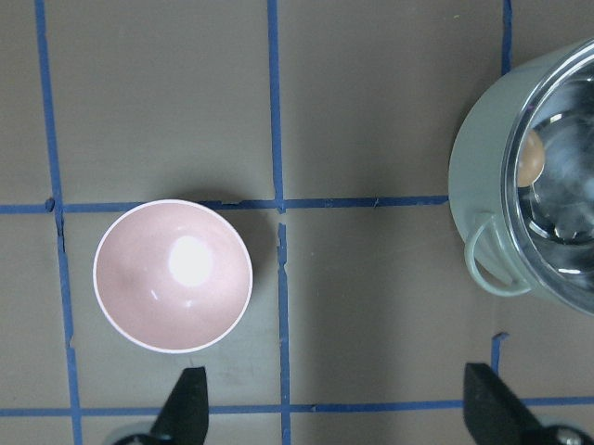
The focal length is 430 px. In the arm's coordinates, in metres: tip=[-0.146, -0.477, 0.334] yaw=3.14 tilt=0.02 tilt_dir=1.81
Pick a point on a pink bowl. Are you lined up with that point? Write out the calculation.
Pink bowl: pixel (172, 268)
Spot straight below the gripper: (309, 237)
Error right in the picture ≈ -0.151 m
Error up in the picture ≈ -0.028 m
Picture right, in the arm's axes = (cos(yaw), sin(yaw)) = (cos(3.14), sin(3.14)) = (-1.000, 0.002)
Picture up, in the arm's axes = (-sin(yaw), cos(yaw)) = (-0.002, -1.000)
Move = error right · picture right + error up · picture up = -0.151 · (-1.000, 0.002) + (-0.028) · (-0.002, -1.000) = (0.151, 0.028) m
Target = tip + move = (-0.146, -0.477) + (0.151, 0.028) = (0.005, -0.449) m
Length of the move = √(0.151² + 0.028²) = 0.154 m
Lined up (within 0.02 m)? 0.154 ≥ 0.02, so no
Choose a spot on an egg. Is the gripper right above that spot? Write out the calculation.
Egg: pixel (531, 164)
Spot straight below the gripper: (309, 237)
Error right in the picture ≈ 0.219 m
Error up in the picture ≈ 0.080 m
Picture right, in the arm's axes = (cos(yaw), sin(yaw)) = (cos(3.14), sin(3.14)) = (-1.000, 0.002)
Picture up, in the arm's axes = (-sin(yaw), cos(yaw)) = (-0.002, -1.000)
Move = error right · picture right + error up · picture up = 0.219 · (-1.000, 0.002) + 0.080 · (-0.002, -1.000) = (-0.219, -0.080) m
Target = tip + move = (-0.146, -0.477) + (-0.219, -0.080) = (-0.365, -0.557) m
Length of the move = √((-0.219)² + (-0.080)²) = 0.233 m
Lined up (within 0.02 m)? 0.233 ≥ 0.02, so no
